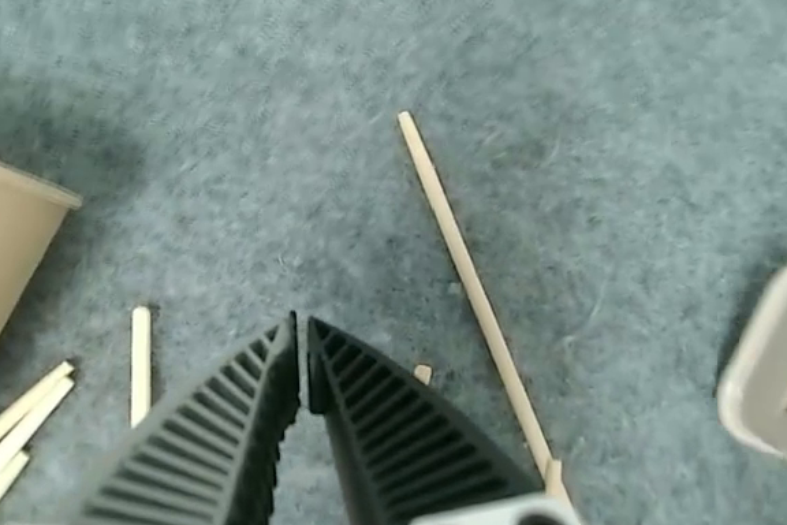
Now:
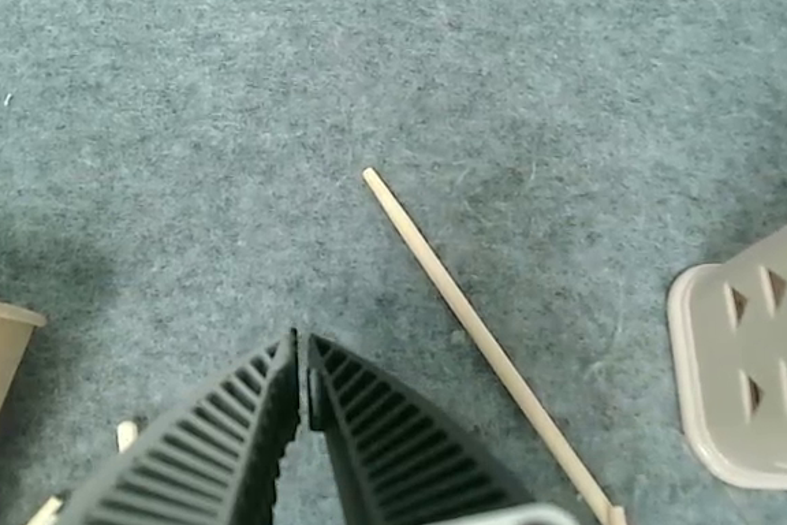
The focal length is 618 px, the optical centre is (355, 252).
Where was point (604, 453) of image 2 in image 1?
[555, 413]
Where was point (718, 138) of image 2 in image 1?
[727, 151]
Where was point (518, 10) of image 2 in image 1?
out of view
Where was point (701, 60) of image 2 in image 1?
[734, 72]
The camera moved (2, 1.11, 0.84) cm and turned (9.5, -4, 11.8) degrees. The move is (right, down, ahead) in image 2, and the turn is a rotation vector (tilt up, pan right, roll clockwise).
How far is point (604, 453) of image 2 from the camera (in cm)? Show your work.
Match in image 1: (555, 413)
Lens distortion: small
Without the rotation = (555, 413) rotated by (-9.5, 4, -11.8) degrees = (659, 480)
Shift in x = 659 − 604 = 55 px
Pixels from centre = 659 − 355 = 304 px
Depth = (focal length × move right − pixels from centre × move ahead) ÷ shift = (618 × 2 − 304 × 0.84) ÷ 55 = (1236 − 255.36) ÷ 55 = 980.64 ÷ 55 = 17.8 cm
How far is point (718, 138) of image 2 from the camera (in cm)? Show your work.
Match in image 1: (727, 151)
Lens distortion: small
Without the rotation = (727, 151) rotated by (-9.5, 4, -11.8) degrees = (759, 172)
Shift in x = 759 − 718 = 41 px
Pixels from centre = 759 − 355 = 404 px
Depth = (focal length × move right − pixels from centre × move ahead) ÷ shift = (618 × 2 − 404 × 0.84) ÷ 41 = (1236 − 339.36) ÷ 41 = 896.64 ÷ 41 = 21.9 cm
